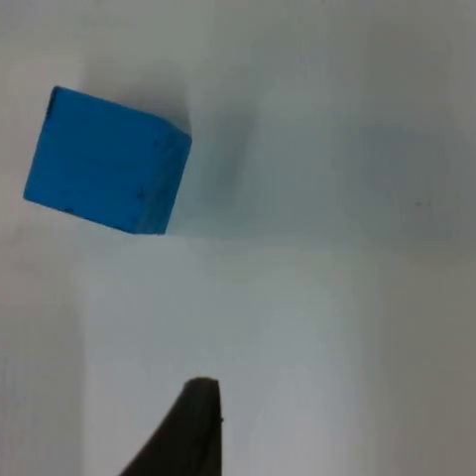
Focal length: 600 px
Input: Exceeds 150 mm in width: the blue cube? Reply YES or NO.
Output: NO.
